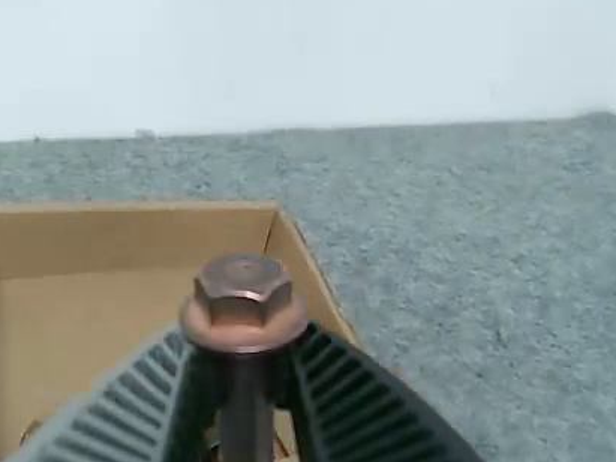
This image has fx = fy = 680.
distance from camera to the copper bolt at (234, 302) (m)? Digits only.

0.103

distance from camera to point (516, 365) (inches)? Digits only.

15.0

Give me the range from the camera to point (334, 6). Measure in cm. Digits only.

48.3

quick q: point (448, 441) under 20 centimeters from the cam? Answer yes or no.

yes

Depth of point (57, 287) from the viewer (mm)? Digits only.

330

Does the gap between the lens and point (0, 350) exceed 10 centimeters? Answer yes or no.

yes

